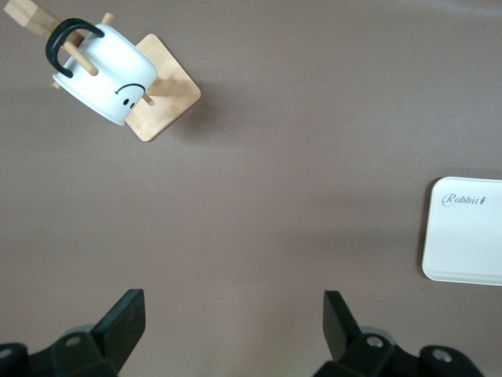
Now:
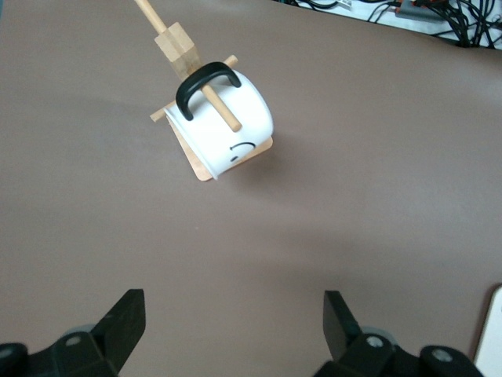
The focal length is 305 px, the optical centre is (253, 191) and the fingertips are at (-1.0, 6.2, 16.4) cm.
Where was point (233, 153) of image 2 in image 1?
[121, 96]
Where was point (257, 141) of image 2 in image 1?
[142, 82]
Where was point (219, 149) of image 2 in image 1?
[104, 97]
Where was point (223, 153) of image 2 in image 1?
[110, 99]
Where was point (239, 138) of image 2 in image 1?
[116, 82]
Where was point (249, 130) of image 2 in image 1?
[123, 73]
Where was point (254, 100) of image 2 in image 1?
[121, 45]
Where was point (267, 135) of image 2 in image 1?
[150, 76]
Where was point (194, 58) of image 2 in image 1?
[49, 20]
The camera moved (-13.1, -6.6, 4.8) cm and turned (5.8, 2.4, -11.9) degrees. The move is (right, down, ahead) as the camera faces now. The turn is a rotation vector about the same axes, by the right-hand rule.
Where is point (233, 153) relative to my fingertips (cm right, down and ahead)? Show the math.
Same point in image 1: (121, 96)
Lens distortion: small
Without the rotation = (121, 96) rotated by (-5.8, -2.4, 11.9) degrees = (129, 102)
Disparity in x = 129 - 233 = -104 px
Pixels from centre = 129 - 253 = -124 px
Depth = (focal length × move right - pixels from centre × move ahead) / disparity = (305 × (-13.1) - (-124) × 4.8) / (-104) = (-3995.5 - (-595.2)) / (-104) = -3400.3 / (-104) = 32.7 cm
Right of the camera = (x - centre x) × depth / focal length = (233 - 253) × 32.7 / 305 = -2.1 cm
Down from the camera = (y - centre y) × depth / focal length = (153 - 191) × 32.7 / 305 = -4.1 cm
From the fingertips = (right, down, depth) - fingertips = (-2.1, -4.1, 32.7) - (-1.0, 6.2, 16.4) = (-1.1, -10.3, 16.3) cm
Between the fingers? no
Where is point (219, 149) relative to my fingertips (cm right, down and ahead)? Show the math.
Same point in image 1: (104, 97)
Lens distortion: small
Without the rotation = (104, 97) rotated by (-5.8, -2.4, 11.9) degrees = (112, 99)
Disparity in x = 112 - 219 = -107 px
Pixels from centre = 112 - 253 = -141 px
Depth = (focal length × move right - pixels from centre × move ahead) / disparity = (305 × (-13.1) - (-141) × 4.8) / (-107) = (-3995.5 - (-676.8)) / (-107) = -3318.7 / (-107) = 31.0 cm
Right of the camera = (x - centre x) × depth / focal length = (219 - 253) × 31.0 / 305 = -3.5 cm
Down from the camera = (y - centre y) × depth / focal length = (149 - 191) × 31.0 / 305 = -4.3 cm
From the fingertips = (right, down, depth) - fingertips = (-3.5, -4.3, 31.0) - (-1.0, 6.2, 16.4) = (-2.5, -10.5, 14.6) cm
Between the fingers? no
